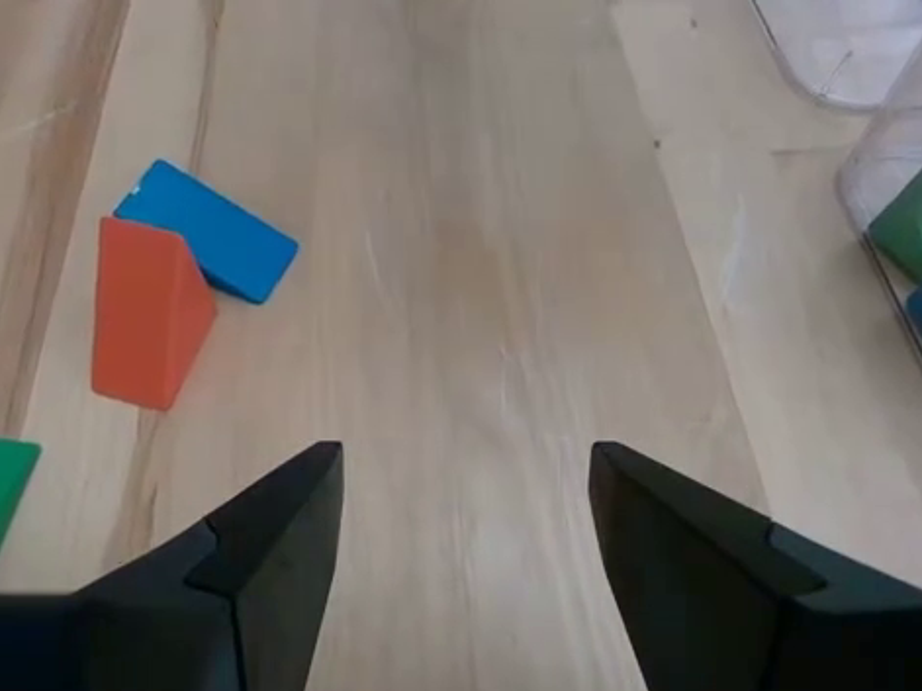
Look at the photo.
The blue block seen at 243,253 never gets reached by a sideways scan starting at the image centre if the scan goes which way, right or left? right
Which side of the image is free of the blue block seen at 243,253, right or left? right
